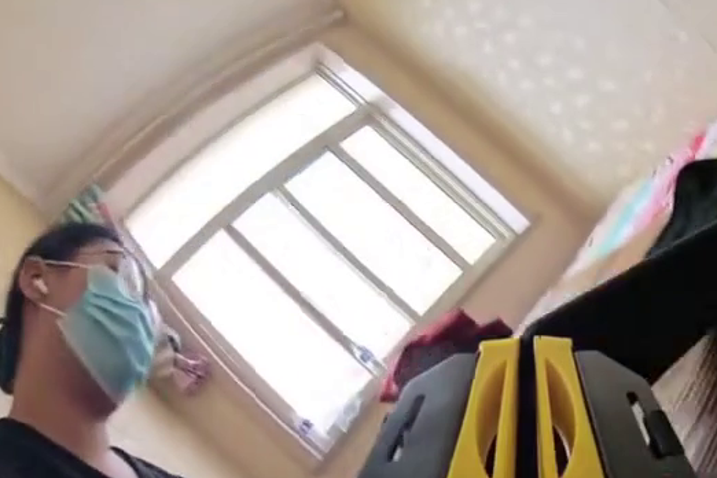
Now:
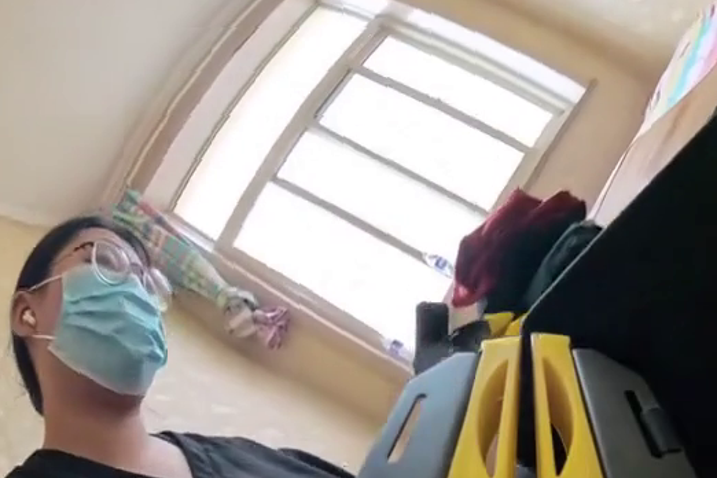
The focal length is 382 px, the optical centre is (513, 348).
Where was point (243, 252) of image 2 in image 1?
[180, 289]
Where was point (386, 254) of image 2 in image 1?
[315, 333]
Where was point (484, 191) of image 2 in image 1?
[420, 298]
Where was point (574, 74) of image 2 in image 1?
[523, 207]
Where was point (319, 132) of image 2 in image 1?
[281, 196]
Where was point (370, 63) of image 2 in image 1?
[346, 145]
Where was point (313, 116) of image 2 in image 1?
[282, 179]
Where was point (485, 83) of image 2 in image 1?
[443, 195]
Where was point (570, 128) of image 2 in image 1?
[509, 256]
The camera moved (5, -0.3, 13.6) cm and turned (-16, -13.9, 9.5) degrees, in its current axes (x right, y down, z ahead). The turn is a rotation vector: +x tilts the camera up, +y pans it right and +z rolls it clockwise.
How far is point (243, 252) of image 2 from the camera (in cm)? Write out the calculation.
Match in image 1: (180, 289)
Lens distortion: too large to triangulate
Estimated depth ~ 230.6 cm
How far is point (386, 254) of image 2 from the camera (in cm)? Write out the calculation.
Match in image 1: (315, 333)
Lens distortion: too large to triangulate
Estimated depth ~ 245.2 cm
